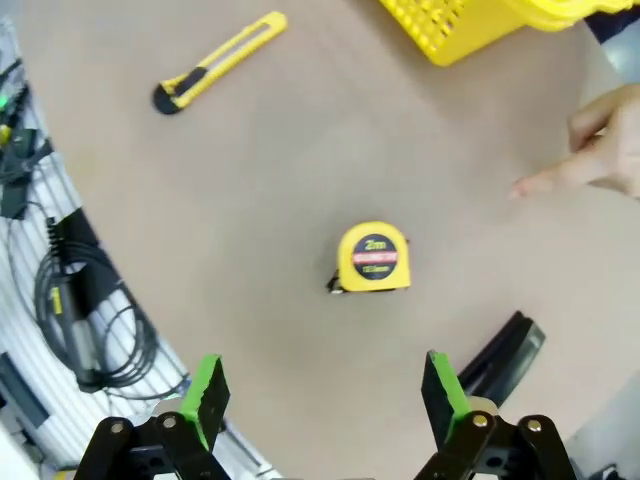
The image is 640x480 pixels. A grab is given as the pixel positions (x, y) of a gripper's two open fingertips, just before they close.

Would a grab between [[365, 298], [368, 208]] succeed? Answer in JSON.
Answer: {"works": true}

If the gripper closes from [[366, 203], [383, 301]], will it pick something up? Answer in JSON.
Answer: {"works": true}

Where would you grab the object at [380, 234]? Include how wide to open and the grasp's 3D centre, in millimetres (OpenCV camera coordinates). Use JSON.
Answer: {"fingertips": [[320, 259], [417, 260]], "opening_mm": 87, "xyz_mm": [44, 10, 315]}

